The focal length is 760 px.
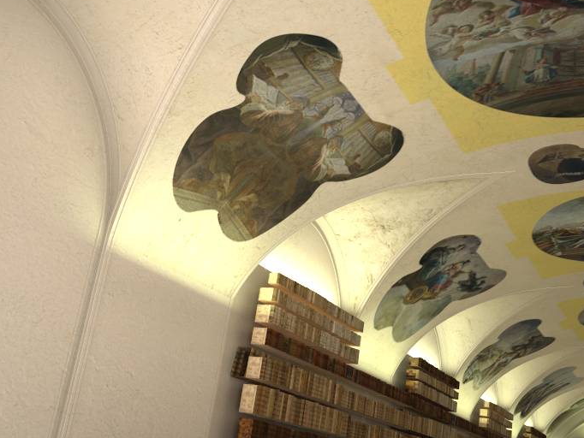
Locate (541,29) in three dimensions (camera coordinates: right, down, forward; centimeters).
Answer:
(327, -248, 981)

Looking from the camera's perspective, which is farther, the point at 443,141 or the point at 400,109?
the point at 443,141

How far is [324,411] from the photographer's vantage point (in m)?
14.5

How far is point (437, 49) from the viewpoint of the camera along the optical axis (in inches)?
406

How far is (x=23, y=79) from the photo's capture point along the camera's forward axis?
29.7 feet

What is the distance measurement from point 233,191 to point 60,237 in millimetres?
2913

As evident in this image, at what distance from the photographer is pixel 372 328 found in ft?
57.0

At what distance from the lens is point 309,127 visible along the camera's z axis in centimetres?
1134

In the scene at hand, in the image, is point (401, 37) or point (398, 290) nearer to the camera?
point (401, 37)

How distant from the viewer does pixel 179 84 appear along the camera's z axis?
9.61 metres

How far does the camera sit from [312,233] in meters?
15.6

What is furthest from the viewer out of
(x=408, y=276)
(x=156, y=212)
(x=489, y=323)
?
(x=489, y=323)

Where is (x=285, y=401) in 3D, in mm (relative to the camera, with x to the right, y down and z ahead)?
(-108, 3171, 13178)

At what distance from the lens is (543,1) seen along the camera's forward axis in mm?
9261

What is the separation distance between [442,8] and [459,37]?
67cm

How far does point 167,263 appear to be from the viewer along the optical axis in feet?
36.8

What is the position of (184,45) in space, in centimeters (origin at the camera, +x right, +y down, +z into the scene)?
(-131, -211, 933)

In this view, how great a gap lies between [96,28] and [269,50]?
2153mm

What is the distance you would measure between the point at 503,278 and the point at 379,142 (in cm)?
829

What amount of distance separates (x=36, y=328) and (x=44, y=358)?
1.31 ft

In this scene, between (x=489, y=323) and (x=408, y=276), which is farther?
(x=489, y=323)

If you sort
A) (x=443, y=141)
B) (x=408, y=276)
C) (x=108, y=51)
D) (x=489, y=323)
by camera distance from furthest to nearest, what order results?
(x=489, y=323) → (x=408, y=276) → (x=443, y=141) → (x=108, y=51)

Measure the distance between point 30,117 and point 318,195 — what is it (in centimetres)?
520
